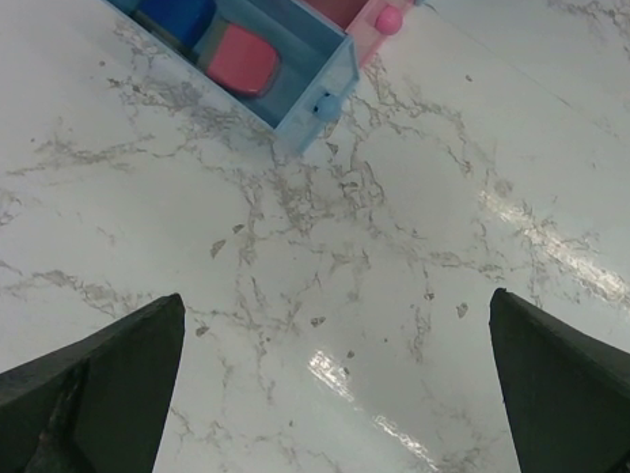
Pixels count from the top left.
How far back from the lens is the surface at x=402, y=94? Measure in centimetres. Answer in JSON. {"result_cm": 39}
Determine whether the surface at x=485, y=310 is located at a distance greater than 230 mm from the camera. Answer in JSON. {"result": true}
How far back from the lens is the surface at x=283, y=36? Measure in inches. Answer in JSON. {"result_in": 16}
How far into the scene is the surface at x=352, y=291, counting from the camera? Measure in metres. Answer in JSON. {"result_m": 0.39}
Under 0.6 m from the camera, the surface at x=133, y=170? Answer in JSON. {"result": true}
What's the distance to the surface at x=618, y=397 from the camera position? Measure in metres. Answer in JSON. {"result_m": 0.08}
